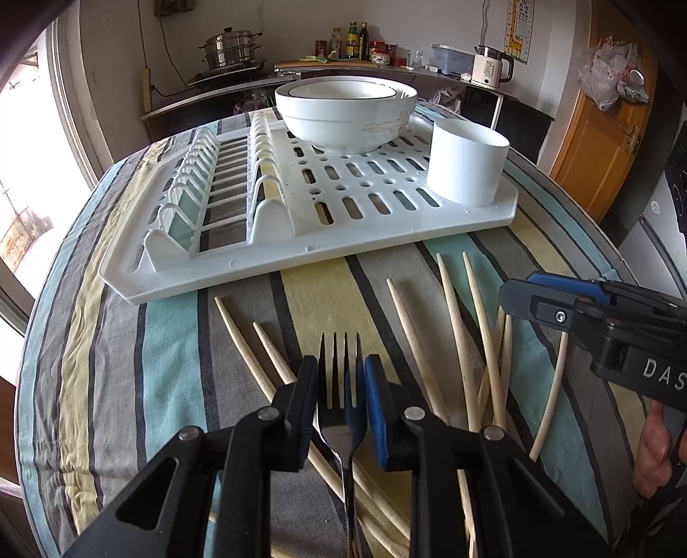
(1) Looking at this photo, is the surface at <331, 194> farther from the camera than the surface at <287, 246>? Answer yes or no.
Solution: yes
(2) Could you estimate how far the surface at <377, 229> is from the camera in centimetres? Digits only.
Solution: 17.8
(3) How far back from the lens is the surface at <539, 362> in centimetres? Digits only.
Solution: 13.0
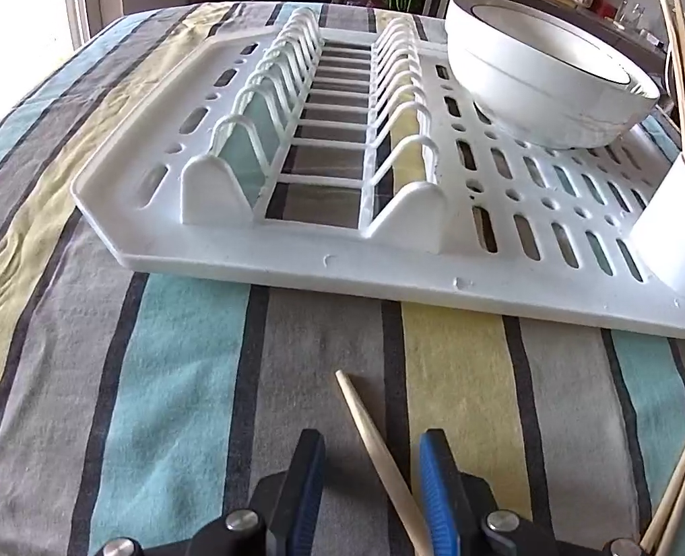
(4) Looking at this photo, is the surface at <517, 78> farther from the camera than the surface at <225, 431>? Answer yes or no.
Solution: yes
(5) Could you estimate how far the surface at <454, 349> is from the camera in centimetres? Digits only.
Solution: 15.2
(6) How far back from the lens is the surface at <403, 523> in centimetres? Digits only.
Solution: 10.9
